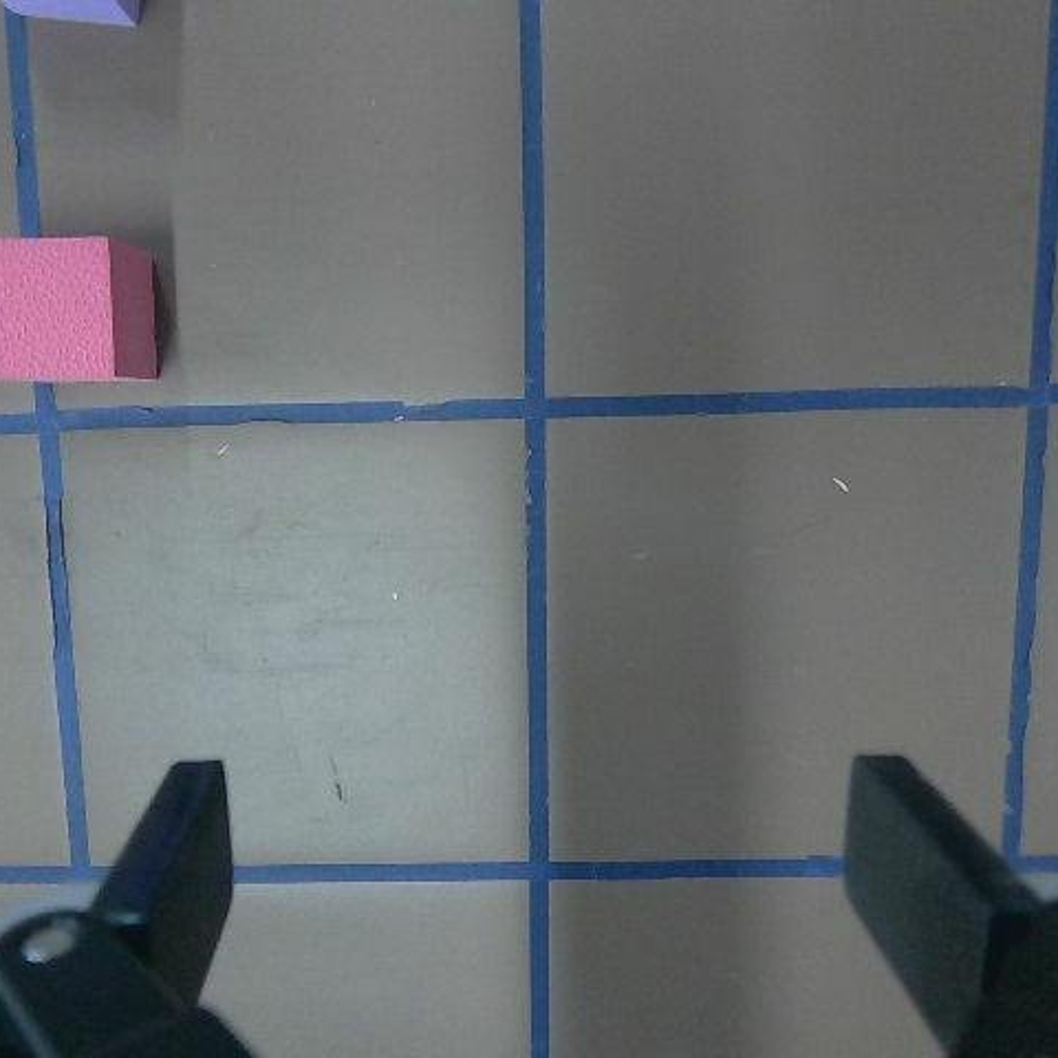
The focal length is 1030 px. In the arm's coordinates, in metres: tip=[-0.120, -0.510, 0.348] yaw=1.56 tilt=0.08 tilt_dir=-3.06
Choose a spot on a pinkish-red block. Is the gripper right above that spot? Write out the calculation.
Pinkish-red block: at (62, 309)
Where the gripper would land: (510, 517)
Gap right in the image: about -0.191 m
Gap up in the image: about 0.099 m
Image right, in the arm's axes = (cos(yaw), sin(yaw)) = (cos(1.56), sin(1.56)) = (0.011, 1.000)
Image up, in the arm's axes = (-sin(yaw), cos(yaw)) = (-1.000, 0.011)
Move = gap right * image right + gap up * image up = -0.191 * (0.011, 1.000) + 0.099 * (-1.000, 0.011) = (-0.101, -0.190) m
Target = tip + move = (-0.120, -0.510) + (-0.101, -0.190) = (-0.221, -0.700) m
Length of the move = sqrt((-0.101)^2 + (-0.190)^2) = 0.215 m
Lined up (within 0.02 m)? 0.215 >= 0.02, so no
